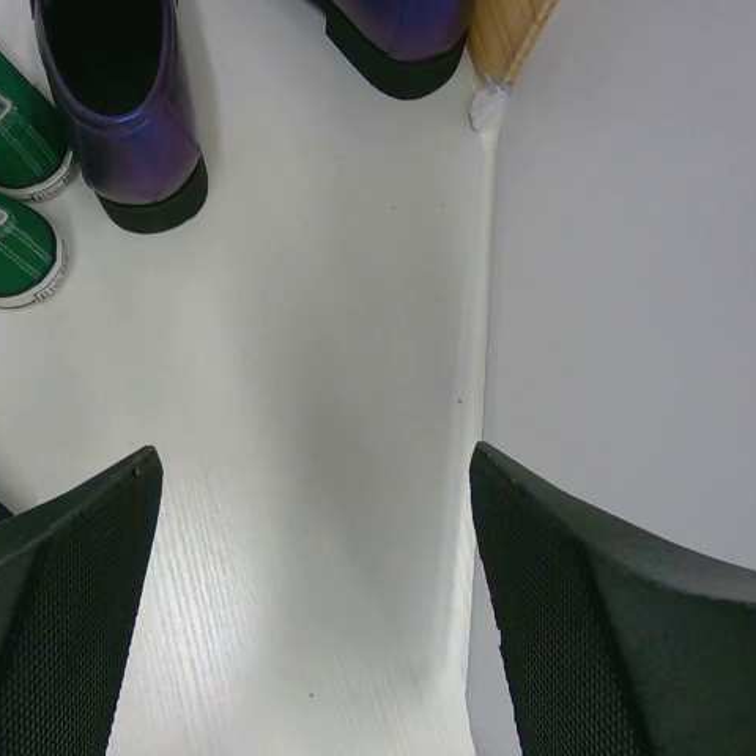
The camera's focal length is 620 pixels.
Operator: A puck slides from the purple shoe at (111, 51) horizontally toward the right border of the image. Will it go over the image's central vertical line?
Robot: Yes.
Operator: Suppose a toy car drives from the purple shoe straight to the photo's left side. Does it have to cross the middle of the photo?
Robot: No.
